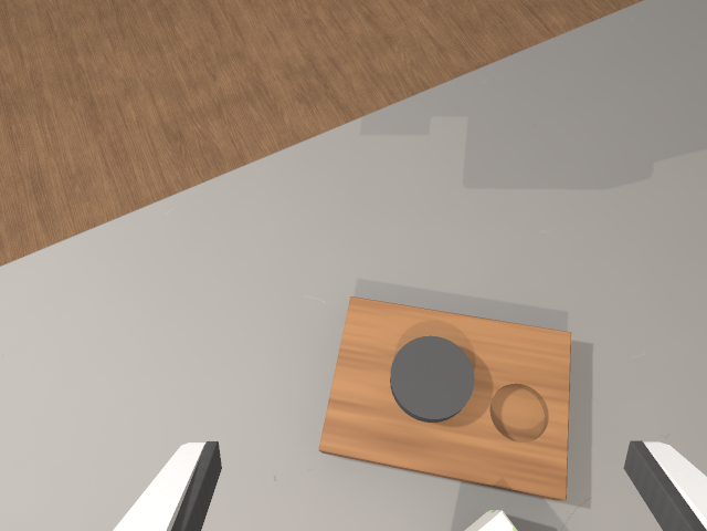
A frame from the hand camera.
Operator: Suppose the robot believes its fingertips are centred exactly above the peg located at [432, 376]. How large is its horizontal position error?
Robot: 4.4cm.
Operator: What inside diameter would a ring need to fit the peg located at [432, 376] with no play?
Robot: 3.6cm.
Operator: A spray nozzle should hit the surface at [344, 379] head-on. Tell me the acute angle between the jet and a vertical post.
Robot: 0 degrees.
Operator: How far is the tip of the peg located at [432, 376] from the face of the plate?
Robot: 1.0cm.
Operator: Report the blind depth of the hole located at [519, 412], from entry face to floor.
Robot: 0.6cm.
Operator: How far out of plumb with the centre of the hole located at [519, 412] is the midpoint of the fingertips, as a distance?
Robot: 5.9cm.
